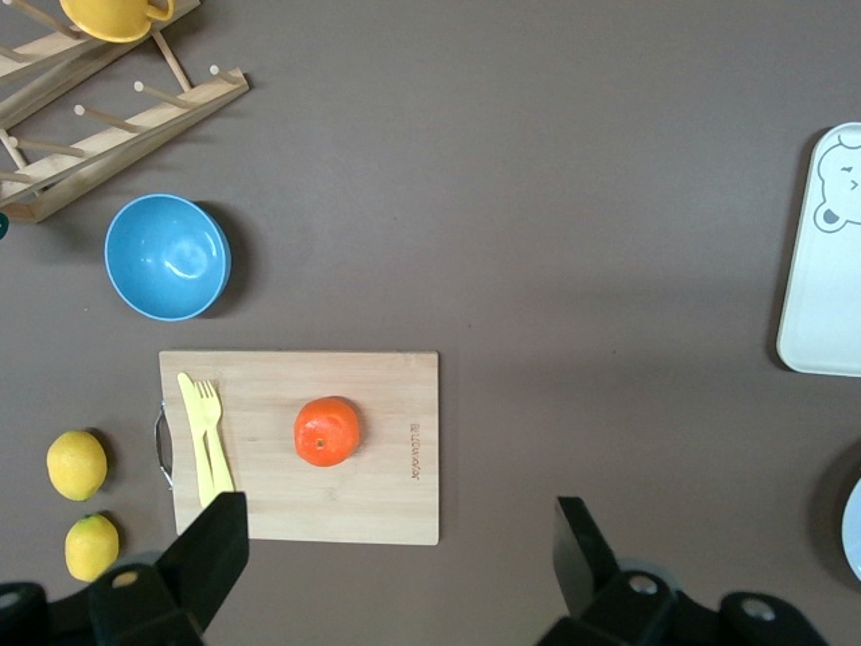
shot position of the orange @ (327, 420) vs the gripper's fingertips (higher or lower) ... higher
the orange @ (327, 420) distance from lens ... 56.4 centimeters
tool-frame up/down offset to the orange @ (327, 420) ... down by 7.2 centimeters
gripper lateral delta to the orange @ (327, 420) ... left by 10.6 centimeters
